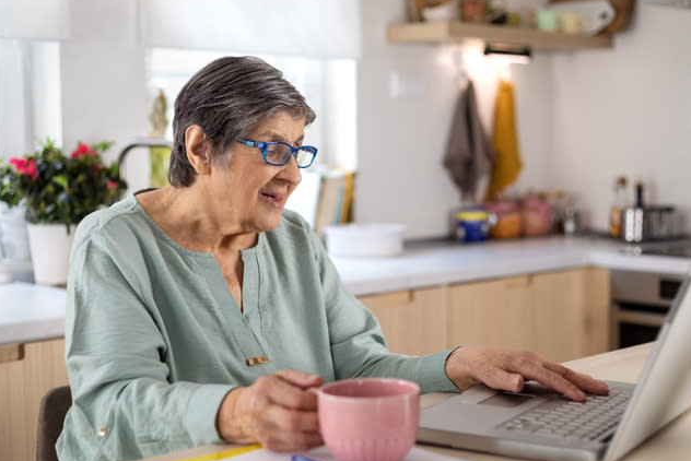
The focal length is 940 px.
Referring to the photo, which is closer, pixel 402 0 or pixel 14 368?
pixel 14 368

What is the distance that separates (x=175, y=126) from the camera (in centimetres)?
151

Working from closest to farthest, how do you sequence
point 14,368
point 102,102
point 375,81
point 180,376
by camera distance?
point 180,376, point 14,368, point 102,102, point 375,81

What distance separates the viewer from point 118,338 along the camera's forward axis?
3.95 feet

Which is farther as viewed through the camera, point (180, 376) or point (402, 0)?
point (402, 0)

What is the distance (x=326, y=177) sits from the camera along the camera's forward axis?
11.1 ft

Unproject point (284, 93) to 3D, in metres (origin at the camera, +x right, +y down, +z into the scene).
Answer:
(-0.09, -0.21, 1.42)

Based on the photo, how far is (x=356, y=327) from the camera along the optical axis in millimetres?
1583

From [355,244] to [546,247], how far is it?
2.68 ft

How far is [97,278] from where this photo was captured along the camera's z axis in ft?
4.15

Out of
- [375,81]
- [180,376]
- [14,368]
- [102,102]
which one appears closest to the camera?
[180,376]

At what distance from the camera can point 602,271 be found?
3.32 metres

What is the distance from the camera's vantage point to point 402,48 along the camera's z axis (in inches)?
142

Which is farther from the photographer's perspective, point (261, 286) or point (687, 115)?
point (687, 115)

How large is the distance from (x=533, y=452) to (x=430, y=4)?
2.87 meters

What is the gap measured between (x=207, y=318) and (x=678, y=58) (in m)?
2.89

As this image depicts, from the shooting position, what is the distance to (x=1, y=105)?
2.74 metres

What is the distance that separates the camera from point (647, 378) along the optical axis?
878 millimetres

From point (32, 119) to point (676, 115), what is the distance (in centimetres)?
245

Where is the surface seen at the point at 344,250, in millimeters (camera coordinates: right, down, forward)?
(-2, 69, 3207)

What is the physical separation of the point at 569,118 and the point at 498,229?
0.66 metres

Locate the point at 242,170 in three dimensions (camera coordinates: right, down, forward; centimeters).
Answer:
(-16, -9, 146)

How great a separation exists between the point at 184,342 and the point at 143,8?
1.73 m
